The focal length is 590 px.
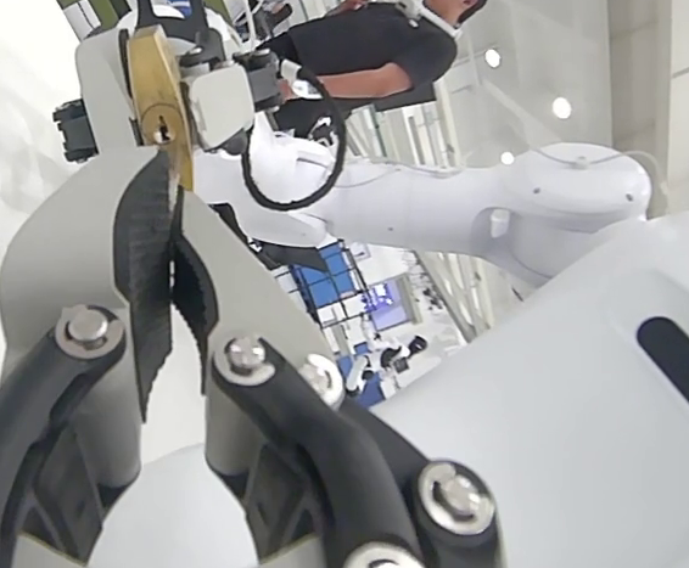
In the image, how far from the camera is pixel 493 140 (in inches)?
250.78

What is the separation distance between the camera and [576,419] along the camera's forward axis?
0.399 m

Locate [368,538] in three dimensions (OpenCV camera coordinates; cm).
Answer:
(0.2, 2.9, 7.2)

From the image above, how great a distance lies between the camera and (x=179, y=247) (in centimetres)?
11.2

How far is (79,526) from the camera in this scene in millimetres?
85

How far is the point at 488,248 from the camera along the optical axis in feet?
2.056

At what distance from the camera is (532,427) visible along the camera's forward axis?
410mm

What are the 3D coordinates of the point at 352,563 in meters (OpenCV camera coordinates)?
(0.001, 0.030, 0.068)

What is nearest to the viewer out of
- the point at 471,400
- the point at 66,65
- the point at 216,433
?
the point at 216,433

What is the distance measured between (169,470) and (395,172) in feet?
1.206

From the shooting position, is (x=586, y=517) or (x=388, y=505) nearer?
(x=388, y=505)

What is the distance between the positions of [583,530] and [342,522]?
338 mm

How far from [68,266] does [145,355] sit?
0.080 feet

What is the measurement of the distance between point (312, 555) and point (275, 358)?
0.029 meters

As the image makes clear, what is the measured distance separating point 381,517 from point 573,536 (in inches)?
13.19

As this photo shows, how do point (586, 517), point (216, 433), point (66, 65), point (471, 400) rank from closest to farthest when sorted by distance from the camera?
point (216, 433)
point (586, 517)
point (471, 400)
point (66, 65)

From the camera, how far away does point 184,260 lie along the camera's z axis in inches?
4.34

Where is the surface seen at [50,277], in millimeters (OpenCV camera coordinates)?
(-48, 0, 89)

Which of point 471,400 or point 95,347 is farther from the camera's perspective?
point 471,400

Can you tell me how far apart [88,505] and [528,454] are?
0.353 meters

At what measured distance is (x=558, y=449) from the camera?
39.5 centimetres

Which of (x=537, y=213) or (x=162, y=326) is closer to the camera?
(x=162, y=326)

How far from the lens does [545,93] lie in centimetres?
583.3
